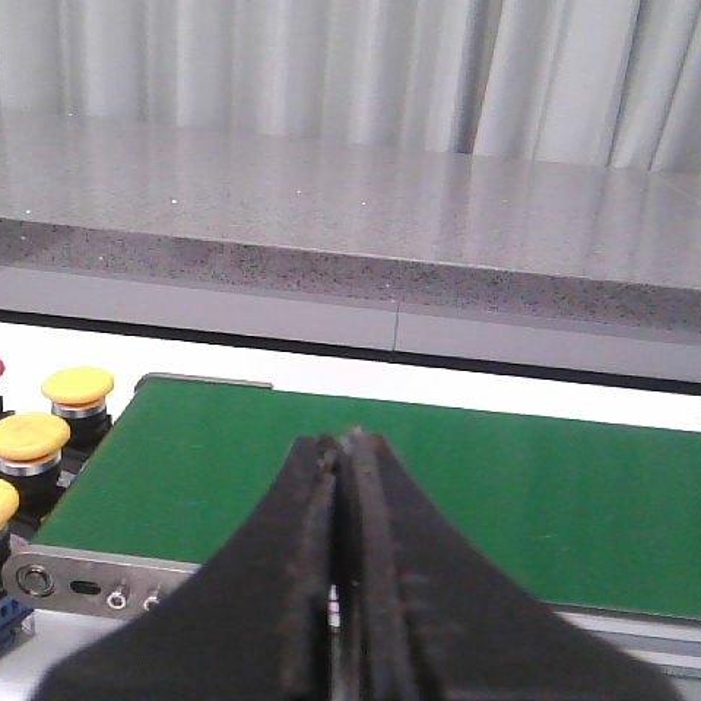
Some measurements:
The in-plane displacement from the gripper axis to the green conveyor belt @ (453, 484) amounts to 60 millimeters right and 125 millimeters down.
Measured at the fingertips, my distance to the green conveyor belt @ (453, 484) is 245 millimeters.
